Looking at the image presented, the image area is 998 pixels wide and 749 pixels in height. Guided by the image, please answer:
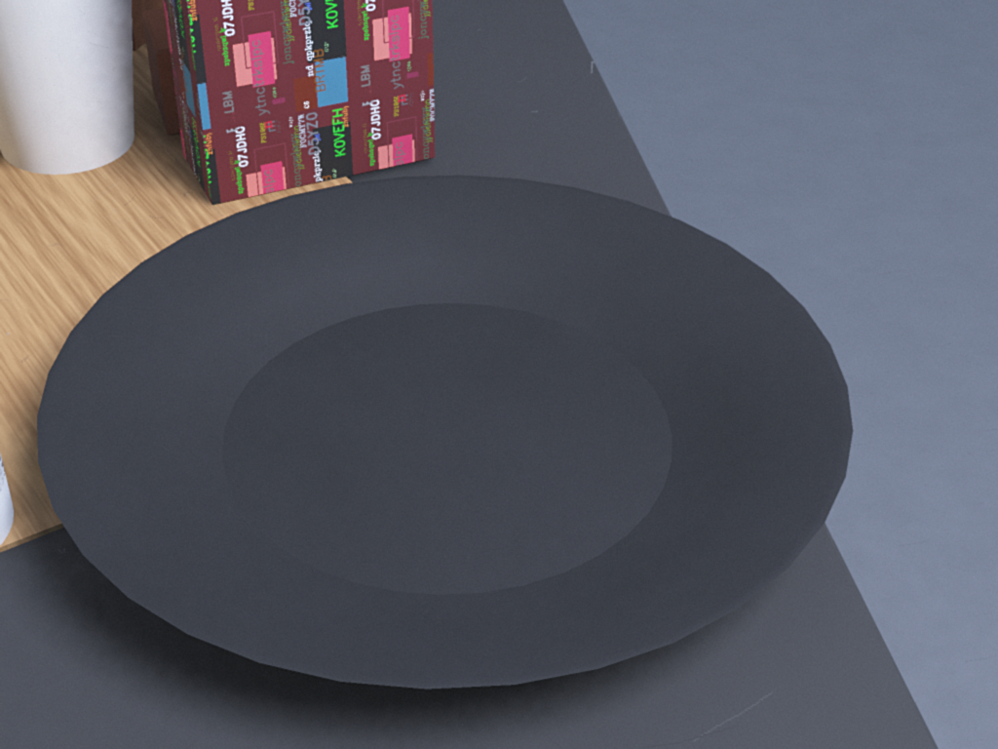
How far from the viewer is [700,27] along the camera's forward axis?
2808 millimetres

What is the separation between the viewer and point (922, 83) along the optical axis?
264.4 centimetres

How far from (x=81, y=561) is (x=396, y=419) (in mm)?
105

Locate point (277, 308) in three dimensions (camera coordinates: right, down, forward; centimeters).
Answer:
(-7.5, -2.2, 52.3)

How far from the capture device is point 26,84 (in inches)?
22.82

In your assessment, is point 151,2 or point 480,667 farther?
point 151,2

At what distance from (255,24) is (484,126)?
0.125 metres

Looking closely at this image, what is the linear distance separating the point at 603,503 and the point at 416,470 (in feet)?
0.189

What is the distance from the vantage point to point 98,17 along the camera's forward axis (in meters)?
0.574

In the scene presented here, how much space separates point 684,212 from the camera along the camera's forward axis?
7.562 ft

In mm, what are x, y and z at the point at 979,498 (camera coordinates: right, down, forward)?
(565, 146, 1809)

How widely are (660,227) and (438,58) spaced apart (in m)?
0.201

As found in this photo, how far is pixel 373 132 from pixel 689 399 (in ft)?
0.615

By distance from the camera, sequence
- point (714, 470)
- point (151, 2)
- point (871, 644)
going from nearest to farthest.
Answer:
point (871, 644), point (714, 470), point (151, 2)

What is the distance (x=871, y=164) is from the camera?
7.951 ft

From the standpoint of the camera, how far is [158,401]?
1.571ft

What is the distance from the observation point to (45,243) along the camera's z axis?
0.570 meters

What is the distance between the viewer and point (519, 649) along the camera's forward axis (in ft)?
1.282

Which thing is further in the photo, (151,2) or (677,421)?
(151,2)

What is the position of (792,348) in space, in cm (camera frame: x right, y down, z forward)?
(9.3, -0.8, 48.7)

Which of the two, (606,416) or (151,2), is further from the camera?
(151,2)

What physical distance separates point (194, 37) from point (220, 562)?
214 mm

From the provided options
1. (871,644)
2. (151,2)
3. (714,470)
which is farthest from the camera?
(151,2)
